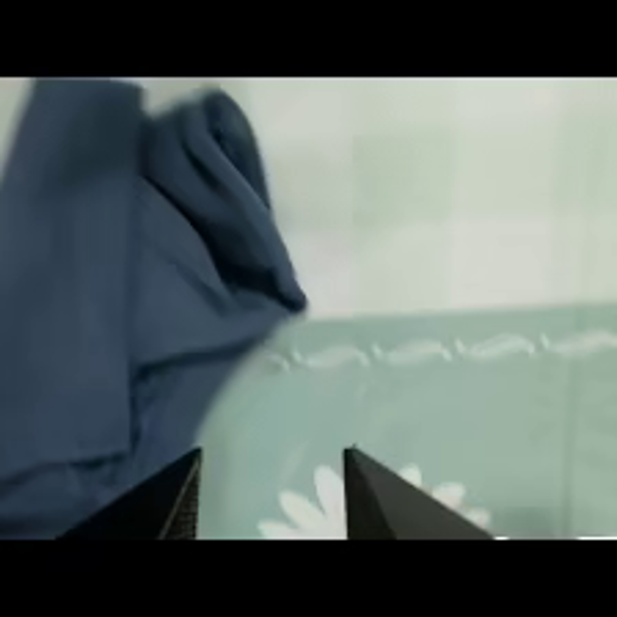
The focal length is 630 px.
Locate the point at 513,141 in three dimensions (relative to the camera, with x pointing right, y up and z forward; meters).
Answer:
(0.100, 0.082, 0.257)

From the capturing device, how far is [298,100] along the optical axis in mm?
260

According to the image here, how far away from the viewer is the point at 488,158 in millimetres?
260

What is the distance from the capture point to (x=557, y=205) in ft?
0.865

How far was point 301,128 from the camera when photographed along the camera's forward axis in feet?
0.864

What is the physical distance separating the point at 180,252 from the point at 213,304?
0.028 m

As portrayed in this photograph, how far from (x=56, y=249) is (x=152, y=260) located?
4.5 centimetres

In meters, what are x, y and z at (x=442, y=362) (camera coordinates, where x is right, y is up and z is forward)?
(0.081, -0.009, 0.292)

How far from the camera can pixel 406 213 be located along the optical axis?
27.1cm

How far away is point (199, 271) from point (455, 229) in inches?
4.49

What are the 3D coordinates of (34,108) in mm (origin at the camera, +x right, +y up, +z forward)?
(-100, 100, 270)

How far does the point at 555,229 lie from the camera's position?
0.876 ft

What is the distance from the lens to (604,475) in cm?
30.2

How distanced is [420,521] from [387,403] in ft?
0.536

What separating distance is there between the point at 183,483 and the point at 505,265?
181 millimetres

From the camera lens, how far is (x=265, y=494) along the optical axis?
325mm

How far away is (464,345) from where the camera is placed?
0.946 ft

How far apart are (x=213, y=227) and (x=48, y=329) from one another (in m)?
0.097
